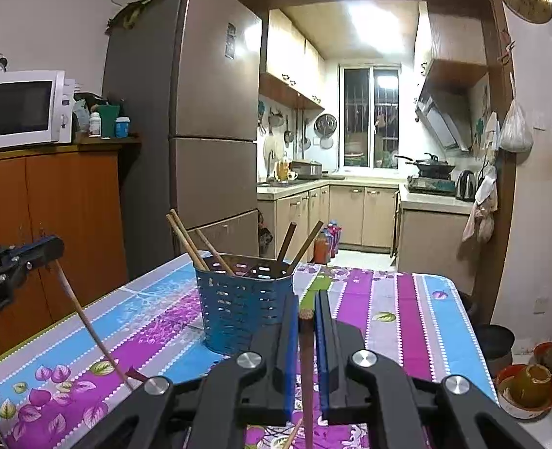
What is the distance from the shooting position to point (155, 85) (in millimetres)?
1015

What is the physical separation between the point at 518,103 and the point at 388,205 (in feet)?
6.62

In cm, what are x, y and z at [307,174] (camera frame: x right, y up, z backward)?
(33.3, 53.3, -315.5)

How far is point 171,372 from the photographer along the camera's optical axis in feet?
1.24

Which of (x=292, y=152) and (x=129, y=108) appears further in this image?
(x=292, y=152)

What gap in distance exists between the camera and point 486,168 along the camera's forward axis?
132.6 centimetres

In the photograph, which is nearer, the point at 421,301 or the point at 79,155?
the point at 421,301

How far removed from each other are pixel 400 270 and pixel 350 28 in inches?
89.27

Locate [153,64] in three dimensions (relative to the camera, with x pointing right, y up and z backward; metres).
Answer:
(-0.506, 0.639, -1.006)

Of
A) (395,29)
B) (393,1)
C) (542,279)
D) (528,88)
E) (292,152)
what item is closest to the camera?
(528,88)

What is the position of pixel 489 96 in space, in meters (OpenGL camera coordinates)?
(1.258, 0.788, -1.335)

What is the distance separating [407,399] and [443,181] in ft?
7.45

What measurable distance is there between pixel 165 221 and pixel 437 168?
1936 millimetres

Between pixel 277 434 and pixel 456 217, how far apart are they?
1.61m

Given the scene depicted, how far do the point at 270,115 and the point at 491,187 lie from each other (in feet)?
7.44

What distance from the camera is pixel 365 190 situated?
3.08 m

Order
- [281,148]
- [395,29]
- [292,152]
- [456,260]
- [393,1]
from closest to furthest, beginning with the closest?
1. [456,260]
2. [393,1]
3. [395,29]
4. [281,148]
5. [292,152]

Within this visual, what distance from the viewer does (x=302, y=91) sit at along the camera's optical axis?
266.0 centimetres

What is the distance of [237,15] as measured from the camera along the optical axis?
1132mm

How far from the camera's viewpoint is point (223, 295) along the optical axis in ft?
1.32

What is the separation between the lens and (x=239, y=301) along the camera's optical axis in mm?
395

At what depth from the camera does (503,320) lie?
3.979 feet

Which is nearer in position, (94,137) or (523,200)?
(94,137)
